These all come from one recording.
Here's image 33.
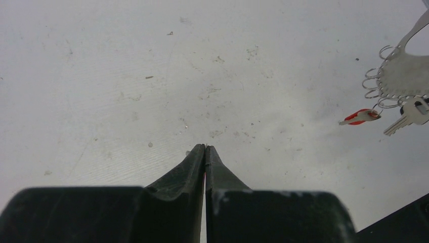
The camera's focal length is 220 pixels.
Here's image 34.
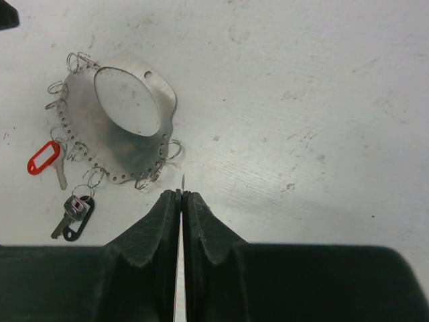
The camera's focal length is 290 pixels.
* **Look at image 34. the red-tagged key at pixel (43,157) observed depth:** 310 millimeters
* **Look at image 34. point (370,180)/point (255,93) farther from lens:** point (255,93)
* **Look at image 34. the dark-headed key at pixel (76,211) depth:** 278 millimeters
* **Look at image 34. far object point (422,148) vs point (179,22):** point (179,22)
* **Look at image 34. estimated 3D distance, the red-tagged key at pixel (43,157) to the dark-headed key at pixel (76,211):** 83 millimeters
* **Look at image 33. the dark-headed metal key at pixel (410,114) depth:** 220 millimeters
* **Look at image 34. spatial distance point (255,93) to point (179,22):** 124 millimeters
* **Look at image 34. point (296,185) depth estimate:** 245 millimeters
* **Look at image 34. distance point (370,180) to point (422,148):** 44 millimeters
